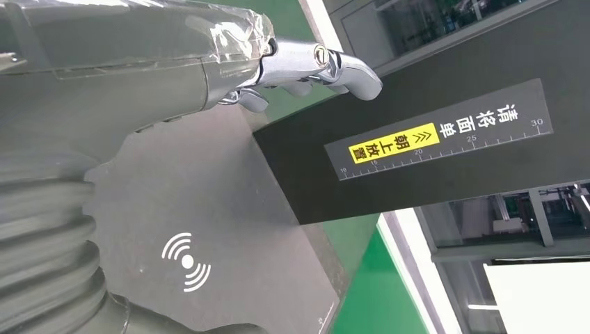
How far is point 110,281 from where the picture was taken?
22.4 centimetres
